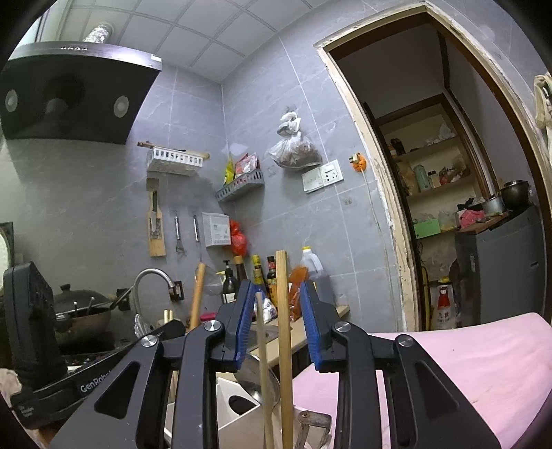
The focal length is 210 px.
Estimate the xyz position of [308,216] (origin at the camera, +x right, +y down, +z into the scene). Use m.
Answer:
(0.139, -0.058, 0.850)

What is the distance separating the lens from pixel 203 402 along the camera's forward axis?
0.046 m

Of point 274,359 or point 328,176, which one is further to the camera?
point 328,176

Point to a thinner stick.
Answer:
(261,345)

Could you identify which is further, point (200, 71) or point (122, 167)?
point (200, 71)

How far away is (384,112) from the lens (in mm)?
1662

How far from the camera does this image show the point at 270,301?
81.1 cm

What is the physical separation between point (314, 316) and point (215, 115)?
142.2cm

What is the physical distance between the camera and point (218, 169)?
1132mm

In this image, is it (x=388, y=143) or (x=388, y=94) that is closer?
(x=388, y=94)

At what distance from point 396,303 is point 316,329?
702 millimetres

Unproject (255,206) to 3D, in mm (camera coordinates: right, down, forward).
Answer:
(-93, -122, 1049)

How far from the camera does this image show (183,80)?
1.056 metres

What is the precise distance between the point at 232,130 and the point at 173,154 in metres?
0.513

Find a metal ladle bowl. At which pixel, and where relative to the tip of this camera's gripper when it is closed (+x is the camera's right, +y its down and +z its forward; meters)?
(255, 376), offset (-0.012, 0.052, -0.023)

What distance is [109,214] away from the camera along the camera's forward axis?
0.652 meters

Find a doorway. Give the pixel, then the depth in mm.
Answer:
(449, 173), 1373 mm

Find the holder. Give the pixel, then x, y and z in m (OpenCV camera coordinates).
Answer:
(238,397), at (-0.030, 0.144, 0.140)

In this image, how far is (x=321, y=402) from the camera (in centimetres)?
22.1

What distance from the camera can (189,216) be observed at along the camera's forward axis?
0.933 m

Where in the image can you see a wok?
(79, 314)

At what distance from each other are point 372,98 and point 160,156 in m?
1.884
